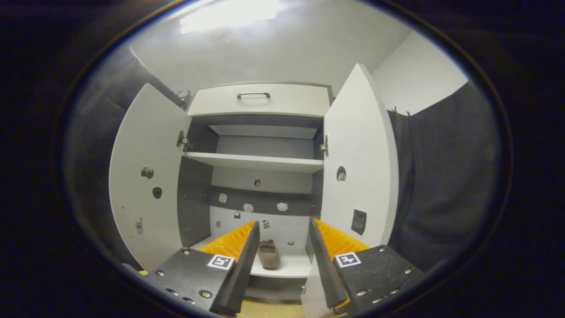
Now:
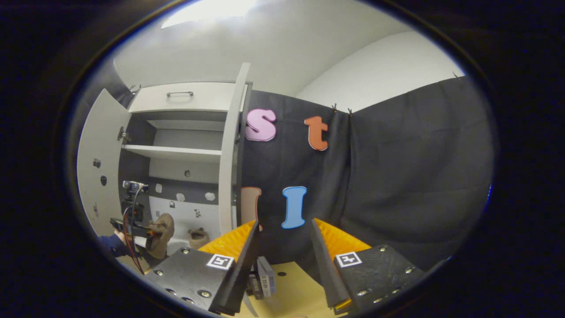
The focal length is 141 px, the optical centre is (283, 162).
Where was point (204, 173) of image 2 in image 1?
[277, 182]
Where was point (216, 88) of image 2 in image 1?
[293, 91]
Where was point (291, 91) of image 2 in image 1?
hidden
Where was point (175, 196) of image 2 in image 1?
[242, 206]
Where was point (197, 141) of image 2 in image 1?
[268, 148]
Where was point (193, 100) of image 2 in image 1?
[271, 103]
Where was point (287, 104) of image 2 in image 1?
hidden
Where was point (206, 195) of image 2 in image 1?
[278, 205]
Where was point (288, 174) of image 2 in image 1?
hidden
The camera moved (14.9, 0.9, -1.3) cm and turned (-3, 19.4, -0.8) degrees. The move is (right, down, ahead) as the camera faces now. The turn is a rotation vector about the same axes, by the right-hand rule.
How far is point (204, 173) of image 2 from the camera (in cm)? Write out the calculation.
Match in image 1: (277, 182)
Lens distortion: too large to triangulate
Depth by eye ≈ 62.2 cm
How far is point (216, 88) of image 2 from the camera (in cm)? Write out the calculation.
Match in image 1: (293, 91)
Lens distortion: too large to triangulate
Depth by eye ≈ 43.5 cm
